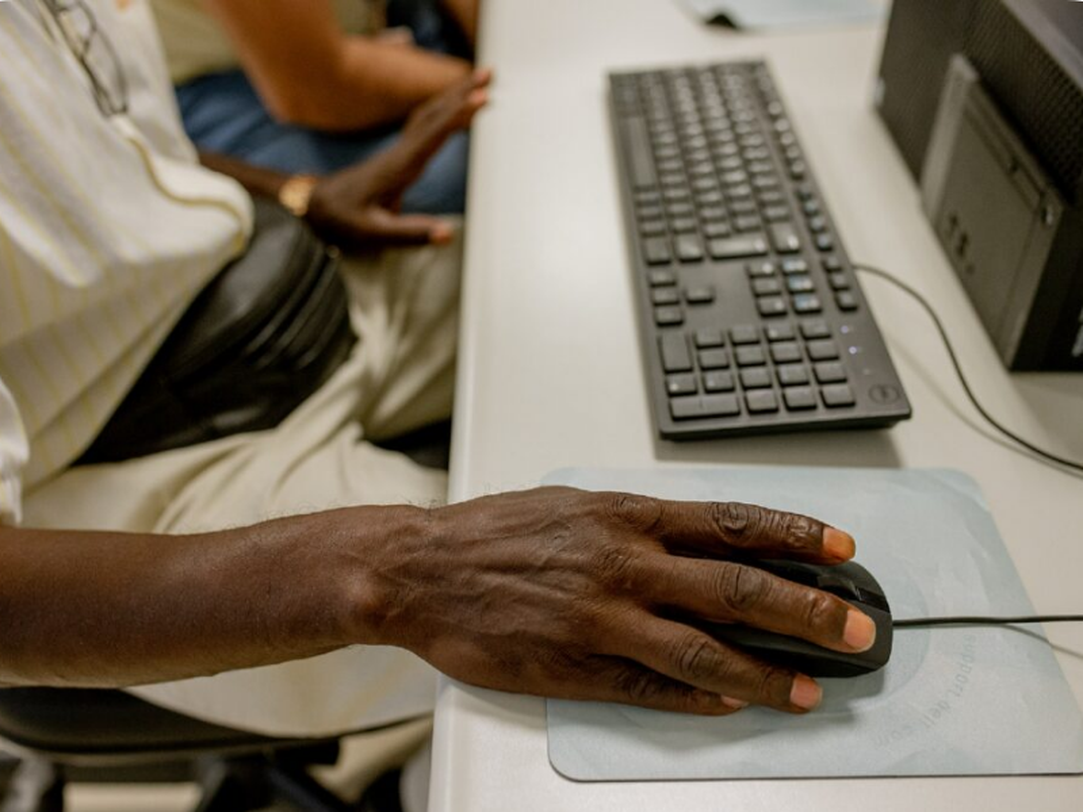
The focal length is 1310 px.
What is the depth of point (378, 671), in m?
0.746
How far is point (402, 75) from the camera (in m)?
1.123
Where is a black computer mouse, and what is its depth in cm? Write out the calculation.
Location: (811, 652)
Opposite edges: (711, 634), (890, 612)
Apparent size = sqrt((890 - 711)^2 + (634 - 612)^2) = 180 px
Real size: about 8.4 cm
Distance = focal length * real size / apparent size = 1310 * 8.4 / 180 = 61.1 cm
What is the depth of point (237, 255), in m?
0.841
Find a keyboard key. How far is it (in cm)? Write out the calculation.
Location: (638, 152)
Opposite edges: (631, 118), (646, 188)
Apparent size = sqrt((646 - 631)^2 + (188 - 118)^2) = 72 px
Real size: about 4.8 cm
Distance = focal length * real size / apparent size = 1310 * 4.8 / 72 = 87.3 cm
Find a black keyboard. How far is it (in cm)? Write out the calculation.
Location: (739, 263)
Opposite edges: (666, 71), (802, 428)
Apparent size = sqrt((802 - 666)^2 + (428 - 71)^2) = 382 px
Real size: about 22.5 cm
Distance = focal length * real size / apparent size = 1310 * 22.5 / 382 = 77.2 cm
